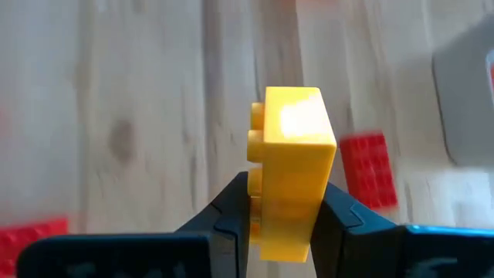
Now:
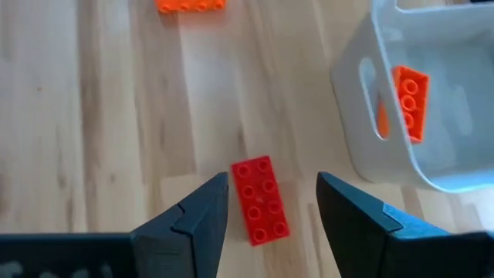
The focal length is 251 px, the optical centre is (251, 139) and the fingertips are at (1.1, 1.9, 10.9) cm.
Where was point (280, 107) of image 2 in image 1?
[385, 88]
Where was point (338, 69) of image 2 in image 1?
[446, 60]
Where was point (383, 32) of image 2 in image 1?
out of view
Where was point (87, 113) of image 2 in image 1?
[209, 75]
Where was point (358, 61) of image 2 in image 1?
[484, 56]
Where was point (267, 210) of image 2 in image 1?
[379, 181]
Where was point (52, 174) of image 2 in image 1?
[176, 129]
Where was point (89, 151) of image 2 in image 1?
[211, 111]
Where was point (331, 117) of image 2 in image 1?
[430, 103]
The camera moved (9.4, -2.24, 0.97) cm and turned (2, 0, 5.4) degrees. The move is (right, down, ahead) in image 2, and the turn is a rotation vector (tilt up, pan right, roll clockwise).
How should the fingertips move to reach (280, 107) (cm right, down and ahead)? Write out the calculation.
In image 1: (385, 88)
Lens distortion: small
Without the rotation = (385, 88) rotated by (-2, 0, -5.4) degrees = (379, 85)
Parallax in x = 379 − 280 = 99 px
Pixels from centre = 379 − 251 = 128 px
Depth = (focal length × move right − pixels from centre × move ahead) / parallax = (251 × 9.4 − 128 × 0.97) / 99 = (2359.4 − 124.16) / 99 = 2235.24 / 99 = 22.6 cm
Right of the camera = (x − centre x) × depth / focal length = (280 − 251) × 22.6 / 251 = 2.6 cm
Down from the camera = (y − centre y) × depth / focal length = (107 − 139) × 22.6 / 251 = -2.9 cm
From the fingertips = (right, down, depth) − fingertips = (2.6, -2.9, 22.6) − (1.1, 1.9, 10.9) = (1.5, -4.8, 11.7) cm
Is that point where the fingertips would close? no
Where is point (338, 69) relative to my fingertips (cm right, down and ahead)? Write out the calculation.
In image 1: (446, 60)
Lens distortion: small
Without the rotation = (446, 60) rotated by (-2, 0, -5.4) degrees = (436, 52)
Parallax in x = 436 − 338 = 98 px
Pixels from centre = 436 − 251 = 185 px
Depth = (focal length × move right − pixels from centre × move ahead) / parallax = (251 × 9.4 − 185 × 0.97) / 98 = (2359.4 − 179.45) / 98 = 2179.95 / 98 = 22.2 cm
Right of the camera ≈ 7.8 cm
Down from the camera ≈ -6.3 cm
From the fingertips = (right, down, depth) − fingertips = (7.8, -6.3, 22.2) − (1.1, 1.9, 10.9) = (6.7, -8.2, 11.3) cm
Is that point where the fingertips would close? no
